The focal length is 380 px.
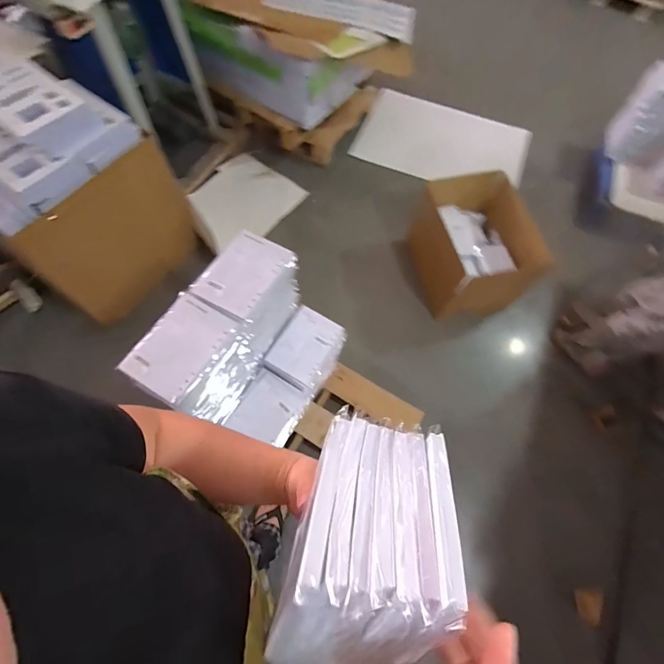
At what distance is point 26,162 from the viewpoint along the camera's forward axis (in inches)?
43.68

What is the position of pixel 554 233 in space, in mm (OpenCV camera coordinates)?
(1283, -566, 2172)

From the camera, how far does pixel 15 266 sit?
156.3 cm

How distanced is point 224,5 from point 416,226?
1.450 metres

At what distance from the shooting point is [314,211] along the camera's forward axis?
6.302ft

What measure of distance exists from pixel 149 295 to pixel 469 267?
1.397m

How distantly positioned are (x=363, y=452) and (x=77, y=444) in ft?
0.666

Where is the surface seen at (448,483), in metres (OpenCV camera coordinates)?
(0.089, 0.116, 0.288)

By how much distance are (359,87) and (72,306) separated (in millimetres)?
1765

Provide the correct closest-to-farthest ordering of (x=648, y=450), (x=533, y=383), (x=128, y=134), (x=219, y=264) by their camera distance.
(x=219, y=264) < (x=128, y=134) < (x=648, y=450) < (x=533, y=383)

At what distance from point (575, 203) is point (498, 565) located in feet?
6.223

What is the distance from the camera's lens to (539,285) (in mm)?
1954

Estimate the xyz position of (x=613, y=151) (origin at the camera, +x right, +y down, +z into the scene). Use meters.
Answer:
(1.440, -0.924, 1.927)

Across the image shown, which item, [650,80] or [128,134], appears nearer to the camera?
[128,134]

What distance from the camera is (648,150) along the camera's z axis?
1.840m

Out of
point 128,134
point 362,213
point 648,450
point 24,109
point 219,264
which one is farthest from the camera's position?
point 362,213

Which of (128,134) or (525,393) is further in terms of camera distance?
(525,393)

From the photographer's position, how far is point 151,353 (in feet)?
2.607

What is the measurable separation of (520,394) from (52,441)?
185.8cm

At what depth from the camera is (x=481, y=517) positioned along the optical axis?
172.8 cm

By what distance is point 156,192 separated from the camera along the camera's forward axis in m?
1.423

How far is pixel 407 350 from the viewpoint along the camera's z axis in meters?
1.886
